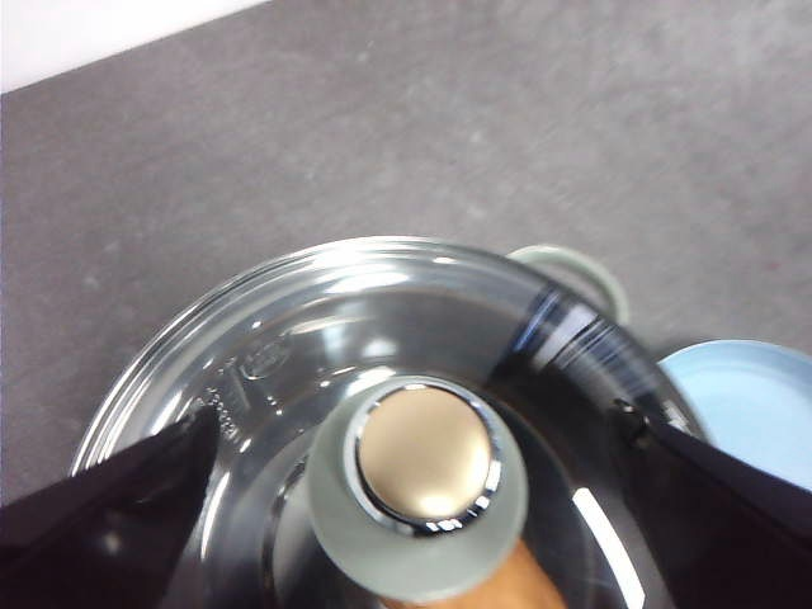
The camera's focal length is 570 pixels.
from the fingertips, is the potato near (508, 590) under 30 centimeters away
Yes.
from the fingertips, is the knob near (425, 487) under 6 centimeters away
Yes.
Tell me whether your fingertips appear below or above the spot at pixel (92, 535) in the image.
Above.
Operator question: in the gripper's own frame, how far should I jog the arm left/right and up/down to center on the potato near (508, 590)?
Right: 3.8 centimeters; down: 12.2 centimeters.
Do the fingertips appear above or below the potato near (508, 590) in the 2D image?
Above.
